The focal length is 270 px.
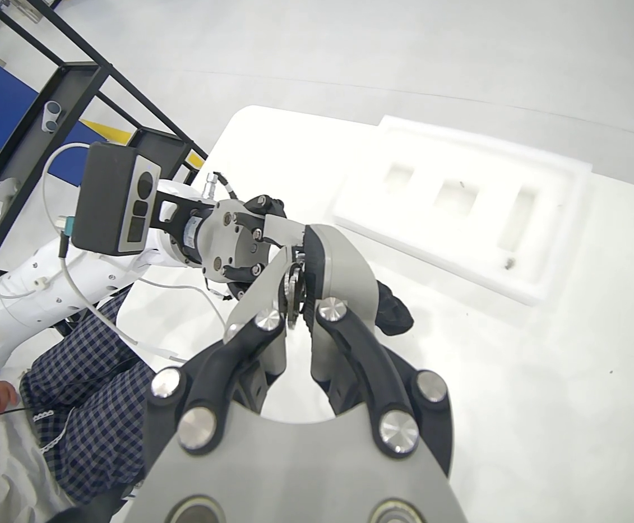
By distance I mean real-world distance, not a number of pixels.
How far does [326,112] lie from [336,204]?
1.09 meters

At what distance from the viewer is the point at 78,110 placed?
2.130 ft

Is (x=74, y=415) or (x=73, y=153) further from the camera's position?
(x=73, y=153)

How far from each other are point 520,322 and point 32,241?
2.75 meters

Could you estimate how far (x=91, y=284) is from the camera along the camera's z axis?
282 millimetres

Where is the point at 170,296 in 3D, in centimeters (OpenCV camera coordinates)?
(-30.1, 7.2, 53.8)

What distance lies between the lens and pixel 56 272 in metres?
0.27

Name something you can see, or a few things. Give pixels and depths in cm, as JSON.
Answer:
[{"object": "white foam tray", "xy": [361, 206], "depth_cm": 42.5}]

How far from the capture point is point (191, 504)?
0.159 feet

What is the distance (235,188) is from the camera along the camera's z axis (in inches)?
22.01

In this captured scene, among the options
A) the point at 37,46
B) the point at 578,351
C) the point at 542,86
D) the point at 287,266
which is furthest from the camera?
the point at 542,86

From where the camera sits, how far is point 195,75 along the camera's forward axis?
171.5cm

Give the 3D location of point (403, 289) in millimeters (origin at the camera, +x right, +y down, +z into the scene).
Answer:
(130, 42, 413)

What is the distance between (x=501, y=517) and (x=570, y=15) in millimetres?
1905

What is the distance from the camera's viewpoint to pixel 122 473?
21.86 inches

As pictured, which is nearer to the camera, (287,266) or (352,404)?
(352,404)

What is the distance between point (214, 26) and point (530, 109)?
2.18 metres

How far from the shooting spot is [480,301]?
379mm
